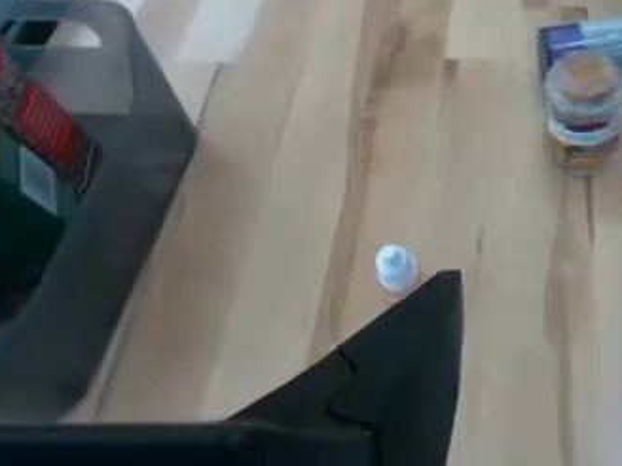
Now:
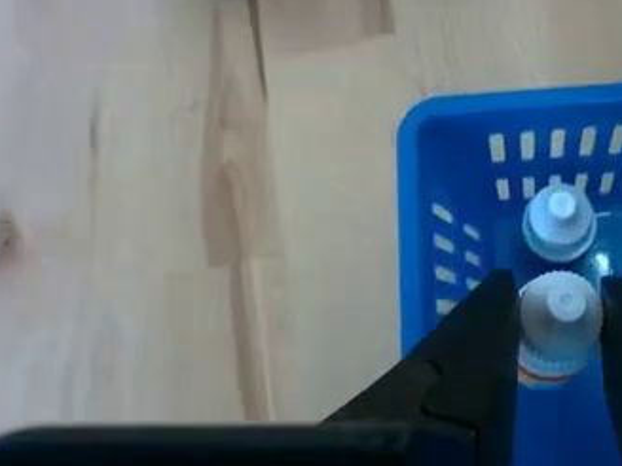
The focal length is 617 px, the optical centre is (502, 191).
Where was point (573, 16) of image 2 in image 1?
out of view
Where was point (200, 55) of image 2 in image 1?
[552, 209]
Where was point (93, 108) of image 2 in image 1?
[482, 227]
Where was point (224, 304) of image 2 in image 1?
[553, 367]
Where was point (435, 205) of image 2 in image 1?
out of view
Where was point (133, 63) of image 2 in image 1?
[510, 205]
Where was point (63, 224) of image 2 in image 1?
hidden
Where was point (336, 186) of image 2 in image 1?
out of view
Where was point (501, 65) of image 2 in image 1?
out of view
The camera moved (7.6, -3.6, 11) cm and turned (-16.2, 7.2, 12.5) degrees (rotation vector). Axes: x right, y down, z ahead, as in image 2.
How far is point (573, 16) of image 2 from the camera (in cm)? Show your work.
Match in image 1: out of view, so can't triangulate
Estimated depth ≈ 19.7 cm
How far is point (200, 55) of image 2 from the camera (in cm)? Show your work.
Match in image 1: (552, 209)
Lens distortion: small
Corrected for the turn = (552, 209) rotated by (16.2, -7.2, -12.5) degrees = (458, 29)
Disparity in x = 458 - 200 = 258 px
Pixels from centre = 458 - 502 = -44 px
Depth = (focal length · move right - pixels from centre · move ahead) / disparity = (617 · 7.6 - (-44) · 11) / 258 = (4689.2 - (-484)) / 258 = 5173.2 / 258 = 20.1 cm
